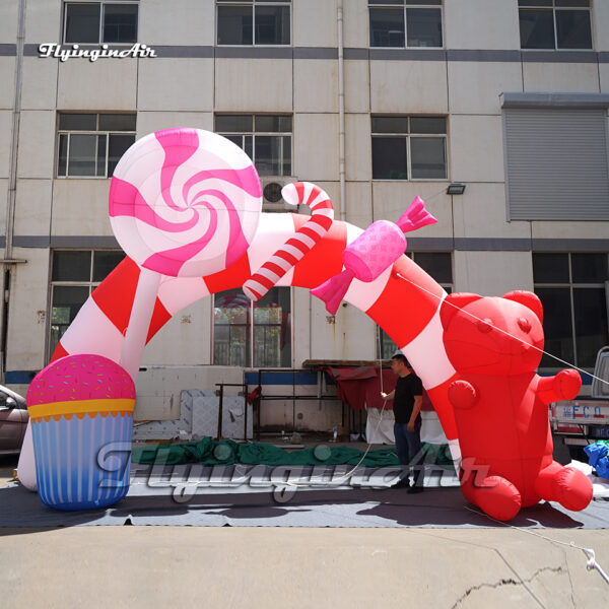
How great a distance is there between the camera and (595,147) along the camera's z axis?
16609 mm

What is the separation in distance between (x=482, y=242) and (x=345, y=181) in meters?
3.88

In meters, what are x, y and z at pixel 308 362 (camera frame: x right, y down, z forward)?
(0.08, 1.35, 14.33)

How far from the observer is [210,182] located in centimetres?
618

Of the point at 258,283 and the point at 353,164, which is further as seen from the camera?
the point at 353,164

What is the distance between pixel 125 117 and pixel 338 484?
39.9 ft

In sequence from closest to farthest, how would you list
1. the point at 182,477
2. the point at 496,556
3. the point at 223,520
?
the point at 496,556 → the point at 223,520 → the point at 182,477

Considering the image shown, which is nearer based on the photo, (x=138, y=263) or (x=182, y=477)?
(x=138, y=263)

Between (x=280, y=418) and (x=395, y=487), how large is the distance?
764 centimetres

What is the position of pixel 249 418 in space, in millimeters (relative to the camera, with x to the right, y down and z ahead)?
(-1281, 2644, 14383)

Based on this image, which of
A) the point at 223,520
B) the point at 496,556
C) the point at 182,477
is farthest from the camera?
the point at 182,477

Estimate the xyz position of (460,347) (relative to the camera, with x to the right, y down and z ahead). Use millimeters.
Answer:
(1588, 440, 6328)

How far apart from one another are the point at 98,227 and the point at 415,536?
1286cm

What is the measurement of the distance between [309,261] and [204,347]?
8748 millimetres

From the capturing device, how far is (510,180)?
16281mm

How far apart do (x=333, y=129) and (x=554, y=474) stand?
12180mm

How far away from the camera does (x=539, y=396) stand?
6.18 metres

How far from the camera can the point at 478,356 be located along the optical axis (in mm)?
6191

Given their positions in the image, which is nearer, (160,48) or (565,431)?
(565,431)

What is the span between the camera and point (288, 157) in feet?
53.7

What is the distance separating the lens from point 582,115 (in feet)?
54.6

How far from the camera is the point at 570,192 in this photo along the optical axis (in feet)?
53.6

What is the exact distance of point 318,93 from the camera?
53.6 feet
